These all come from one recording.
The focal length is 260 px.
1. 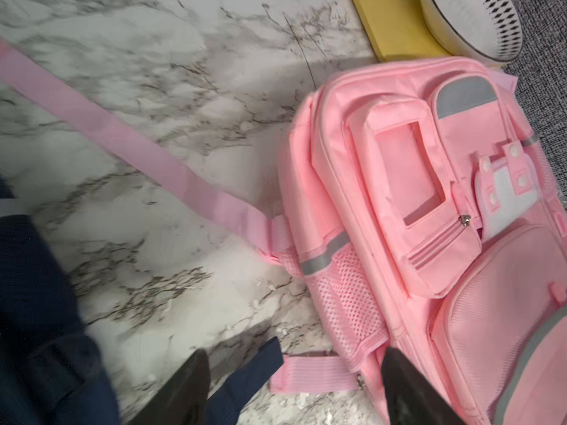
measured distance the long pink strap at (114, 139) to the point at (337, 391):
25.9 centimetres
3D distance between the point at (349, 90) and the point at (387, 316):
15.4 centimetres
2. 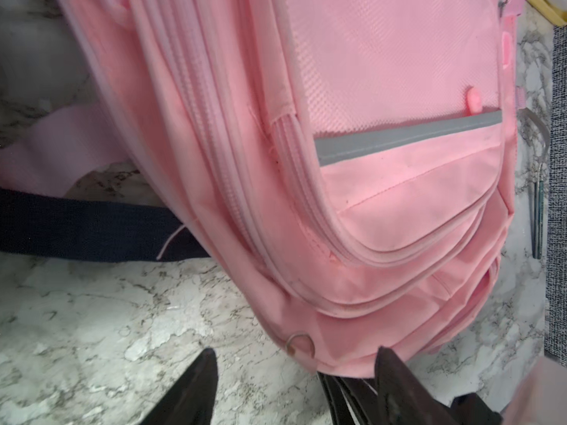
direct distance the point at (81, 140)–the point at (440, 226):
18.9 centimetres
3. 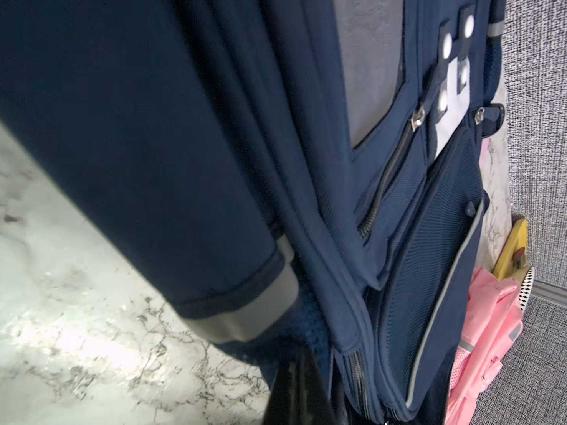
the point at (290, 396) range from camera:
6.9 centimetres
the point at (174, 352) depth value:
15.8 centimetres
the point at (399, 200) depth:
14.5 centimetres
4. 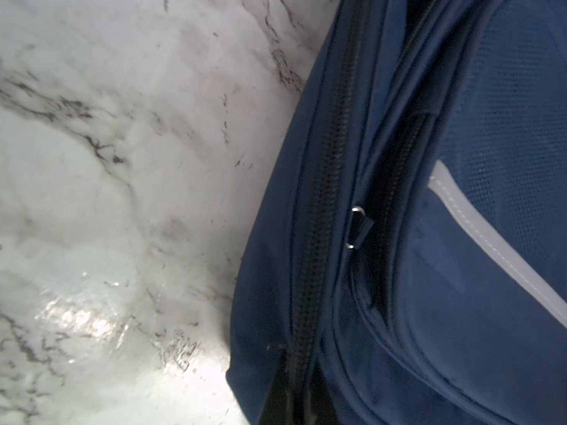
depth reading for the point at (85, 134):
9.7 centimetres
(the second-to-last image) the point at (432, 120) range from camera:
15.8 centimetres
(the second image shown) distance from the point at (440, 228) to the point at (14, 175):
20.8 centimetres
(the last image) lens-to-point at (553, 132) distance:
12.9 centimetres
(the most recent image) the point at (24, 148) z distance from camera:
9.2 centimetres
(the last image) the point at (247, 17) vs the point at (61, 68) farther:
the point at (247, 17)
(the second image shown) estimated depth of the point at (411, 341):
14.9 centimetres
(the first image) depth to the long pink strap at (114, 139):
20.0 centimetres
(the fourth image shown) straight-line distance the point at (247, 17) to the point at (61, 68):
7.4 centimetres
